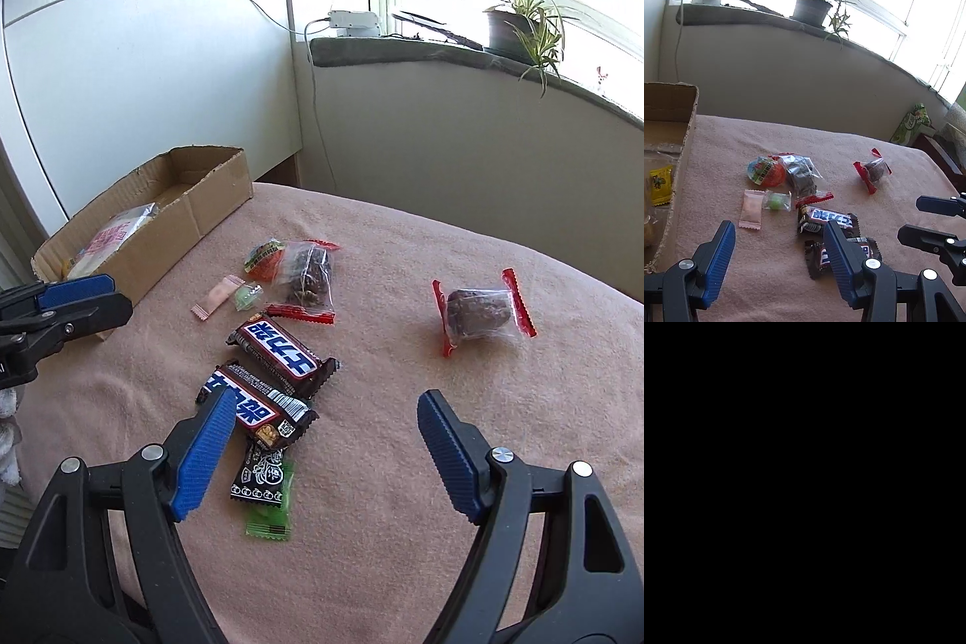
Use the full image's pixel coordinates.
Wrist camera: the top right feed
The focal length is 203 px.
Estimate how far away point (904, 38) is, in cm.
124.3
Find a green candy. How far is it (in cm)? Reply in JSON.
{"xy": [777, 202], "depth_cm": 21.2}
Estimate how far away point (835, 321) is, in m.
0.138
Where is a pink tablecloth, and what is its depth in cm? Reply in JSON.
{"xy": [784, 310], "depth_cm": 13.9}
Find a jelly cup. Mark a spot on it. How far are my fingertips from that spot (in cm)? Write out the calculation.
Where the fingertips would meet: pixel (779, 225), depth: about 13.1 cm
Jelly cup: pixel (765, 171), depth: about 23.6 cm
Forward = object depth - fingertip depth = 23.6 - 13.1 = 10.5 cm
Right of the fingertips: about -1.6 cm
Down from the fingertips: about -3.6 cm
Straight-line distance = sqrt(forward^2 + right^2 + down^2) = sqrt(10.5^2 + (-1.6)^2 + (-3.6)^2) = 11.2 cm
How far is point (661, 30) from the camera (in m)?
0.460
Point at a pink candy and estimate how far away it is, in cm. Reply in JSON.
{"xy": [751, 209], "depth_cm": 20.6}
